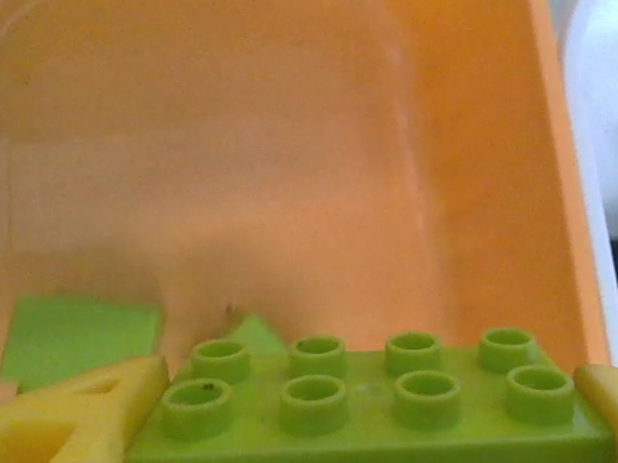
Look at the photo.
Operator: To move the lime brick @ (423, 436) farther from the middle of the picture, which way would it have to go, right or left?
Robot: right
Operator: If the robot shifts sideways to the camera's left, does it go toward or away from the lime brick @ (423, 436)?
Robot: away from
